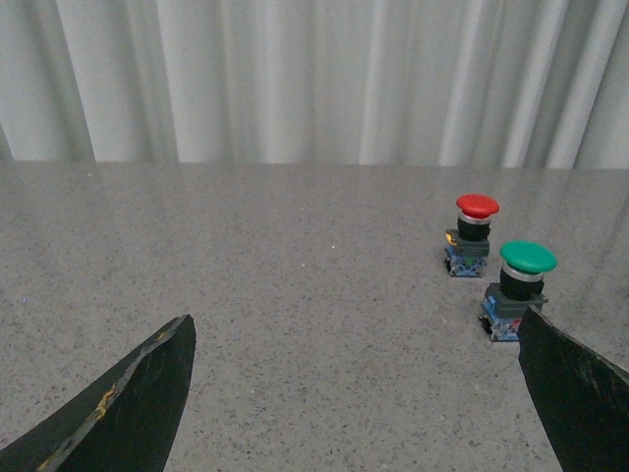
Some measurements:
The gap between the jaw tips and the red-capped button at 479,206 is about 293 mm.
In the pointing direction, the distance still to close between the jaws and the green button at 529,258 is 158 mm.
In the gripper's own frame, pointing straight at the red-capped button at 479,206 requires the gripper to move down.
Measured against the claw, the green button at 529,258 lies right.
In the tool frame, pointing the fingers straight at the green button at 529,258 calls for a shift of 145 mm right and 80 mm down.
